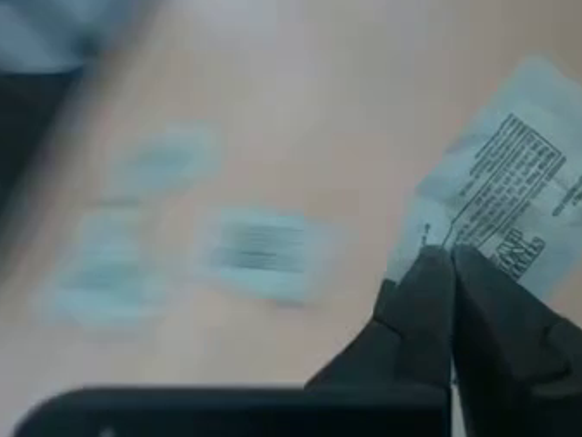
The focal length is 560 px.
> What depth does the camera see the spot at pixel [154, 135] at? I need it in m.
0.330 meters
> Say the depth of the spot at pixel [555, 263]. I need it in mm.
107 millimeters
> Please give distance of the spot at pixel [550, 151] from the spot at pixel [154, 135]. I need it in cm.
26.1 centimeters
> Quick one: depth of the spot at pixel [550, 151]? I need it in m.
0.103 meters
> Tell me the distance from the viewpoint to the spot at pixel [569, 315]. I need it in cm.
15.9 centimeters
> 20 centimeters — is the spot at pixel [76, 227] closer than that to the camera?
no
